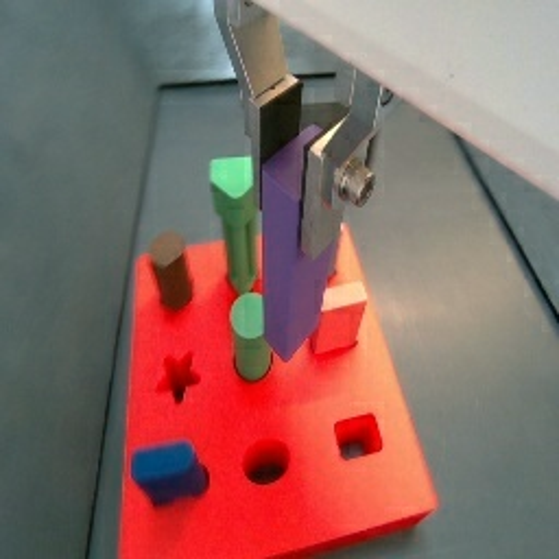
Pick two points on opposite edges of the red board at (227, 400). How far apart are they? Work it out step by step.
Real size: about 23.0 cm
Edges: (129, 400), (402, 400)
Apparent size = 402 - 129 = 273 px
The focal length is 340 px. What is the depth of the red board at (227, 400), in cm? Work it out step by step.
Depth = focal length * real size / apparent size = 340 * 23.0 / 273 = 28.6 cm
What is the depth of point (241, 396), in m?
0.290
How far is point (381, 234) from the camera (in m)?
0.450
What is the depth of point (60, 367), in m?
0.307
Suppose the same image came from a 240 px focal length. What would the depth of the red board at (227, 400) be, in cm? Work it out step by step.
Depth = focal length * real size / apparent size = 240 * 23.0 / 273 = 20.2 cm
